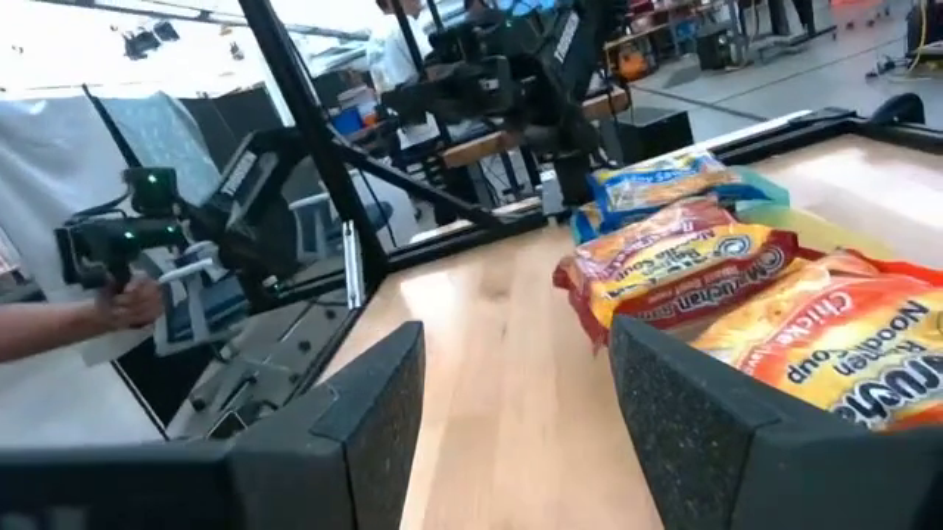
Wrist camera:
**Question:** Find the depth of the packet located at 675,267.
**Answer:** 29.1 centimeters

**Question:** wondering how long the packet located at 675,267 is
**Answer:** 12.7 centimeters

